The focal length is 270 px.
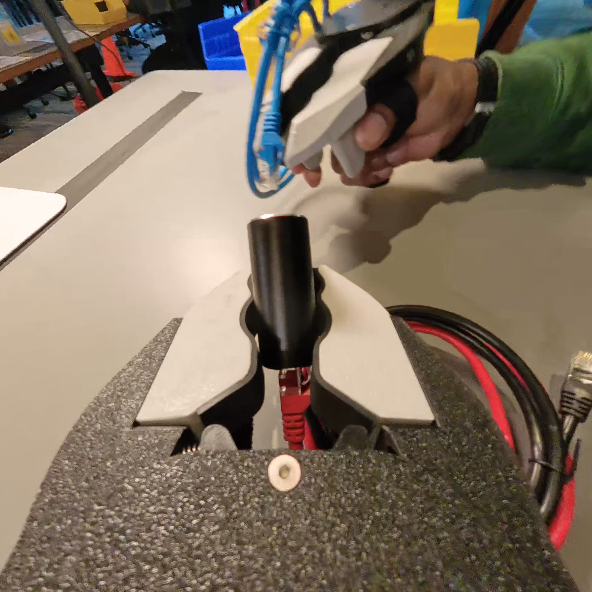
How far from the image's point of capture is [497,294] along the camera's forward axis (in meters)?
0.209

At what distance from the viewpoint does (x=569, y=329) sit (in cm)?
19.1

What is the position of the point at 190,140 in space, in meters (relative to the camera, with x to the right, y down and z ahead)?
(-0.155, -0.227, 0.379)

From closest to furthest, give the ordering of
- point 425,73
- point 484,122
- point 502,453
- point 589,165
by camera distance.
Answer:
1. point 502,453
2. point 425,73
3. point 484,122
4. point 589,165

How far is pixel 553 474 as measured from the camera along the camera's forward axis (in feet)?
0.407

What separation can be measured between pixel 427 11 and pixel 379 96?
53mm

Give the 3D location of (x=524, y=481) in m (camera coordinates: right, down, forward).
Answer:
(0.044, 0.036, 0.054)

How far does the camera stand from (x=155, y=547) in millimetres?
41

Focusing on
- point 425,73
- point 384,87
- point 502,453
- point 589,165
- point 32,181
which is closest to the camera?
point 502,453

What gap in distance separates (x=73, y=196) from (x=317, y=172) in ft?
0.988

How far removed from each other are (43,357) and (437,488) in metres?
0.253

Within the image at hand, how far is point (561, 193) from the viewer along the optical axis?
27.5 centimetres

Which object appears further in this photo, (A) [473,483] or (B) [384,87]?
(B) [384,87]

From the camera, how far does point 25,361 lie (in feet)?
0.619

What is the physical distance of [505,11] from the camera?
30.55 inches

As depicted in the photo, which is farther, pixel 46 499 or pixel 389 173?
pixel 389 173

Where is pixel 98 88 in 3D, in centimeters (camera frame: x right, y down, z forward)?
(-145.9, -153.2, 188.4)

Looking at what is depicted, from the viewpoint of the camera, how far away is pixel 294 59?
0.607ft

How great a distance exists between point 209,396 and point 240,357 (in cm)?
1.4

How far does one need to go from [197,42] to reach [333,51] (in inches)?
86.84

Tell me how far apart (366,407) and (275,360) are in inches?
1.39

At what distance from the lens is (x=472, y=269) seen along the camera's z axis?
0.224 meters

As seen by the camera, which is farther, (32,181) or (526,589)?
(32,181)
